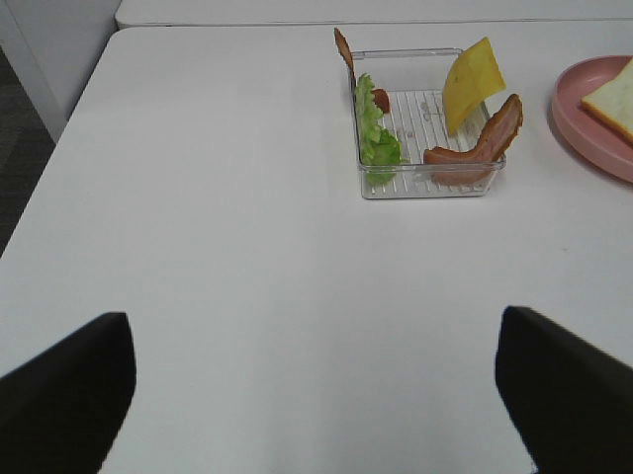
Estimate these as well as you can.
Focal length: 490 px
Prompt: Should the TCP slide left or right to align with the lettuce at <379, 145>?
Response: right

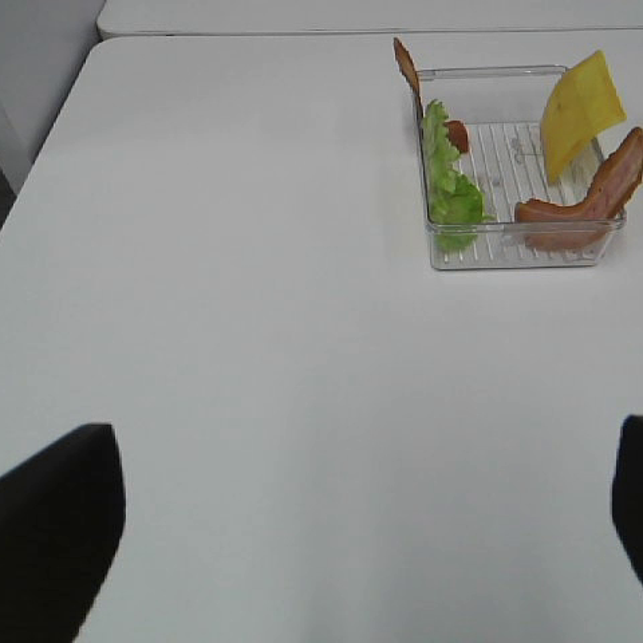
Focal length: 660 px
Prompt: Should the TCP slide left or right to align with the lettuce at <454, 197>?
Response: right

